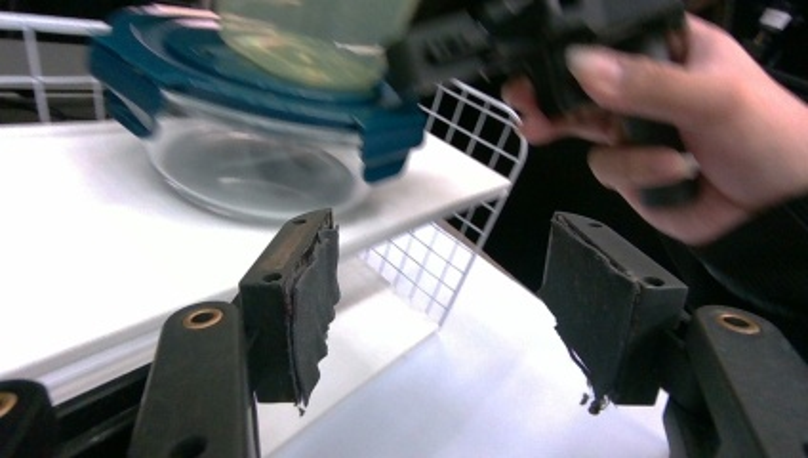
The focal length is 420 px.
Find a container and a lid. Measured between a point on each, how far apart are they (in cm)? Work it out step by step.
Container: at (315, 41), depth ≈ 17.4 cm
Lid: at (161, 54), depth ≈ 16.6 cm
Offset in the image plane ≈ 6.1 cm
Depth offset = 17.4 − 16.6 = 0.8 cm
Straight-line distance = √(offset in the image plane² + depth offset²) = √(6.1² + 0.8²) = 6.2 cm
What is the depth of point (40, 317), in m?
0.134
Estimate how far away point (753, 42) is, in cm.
86.8
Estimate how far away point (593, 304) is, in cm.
8.7
